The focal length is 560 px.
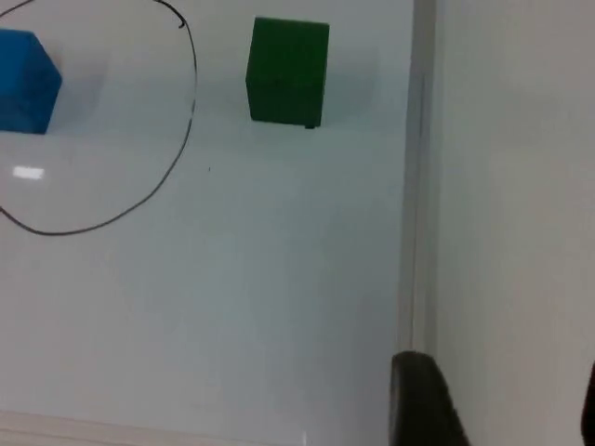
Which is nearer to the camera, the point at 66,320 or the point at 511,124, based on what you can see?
the point at 66,320

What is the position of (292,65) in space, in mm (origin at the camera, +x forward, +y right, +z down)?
(362, -3, -111)

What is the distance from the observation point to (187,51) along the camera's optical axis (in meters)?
0.429

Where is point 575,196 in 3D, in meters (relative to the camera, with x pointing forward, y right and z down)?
(0.385, 0.188, -0.029)

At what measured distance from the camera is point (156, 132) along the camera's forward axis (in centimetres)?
40.5

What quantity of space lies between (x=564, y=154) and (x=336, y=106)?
0.162m

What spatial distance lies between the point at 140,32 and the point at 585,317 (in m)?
0.372

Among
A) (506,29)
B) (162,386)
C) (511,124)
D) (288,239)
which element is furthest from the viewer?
(506,29)

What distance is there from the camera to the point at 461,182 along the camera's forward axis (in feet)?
1.279

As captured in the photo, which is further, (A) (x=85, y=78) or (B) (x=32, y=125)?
(A) (x=85, y=78)

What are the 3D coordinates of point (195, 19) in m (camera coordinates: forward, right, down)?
(0.440, -0.078, -0.170)

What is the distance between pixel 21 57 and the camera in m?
0.366

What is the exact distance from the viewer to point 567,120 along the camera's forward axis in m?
0.406

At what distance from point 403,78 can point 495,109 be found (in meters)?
0.069

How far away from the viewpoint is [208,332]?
354 millimetres

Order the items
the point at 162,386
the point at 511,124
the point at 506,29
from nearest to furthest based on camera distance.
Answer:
the point at 162,386, the point at 511,124, the point at 506,29

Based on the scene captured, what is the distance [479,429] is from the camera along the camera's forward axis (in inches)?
13.14

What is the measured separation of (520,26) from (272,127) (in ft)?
0.678

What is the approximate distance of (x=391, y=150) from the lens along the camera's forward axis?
0.397 metres

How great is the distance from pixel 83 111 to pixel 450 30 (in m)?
0.280

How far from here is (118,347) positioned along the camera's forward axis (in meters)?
0.352

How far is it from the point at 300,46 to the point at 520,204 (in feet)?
0.589

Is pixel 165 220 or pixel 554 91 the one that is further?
pixel 554 91
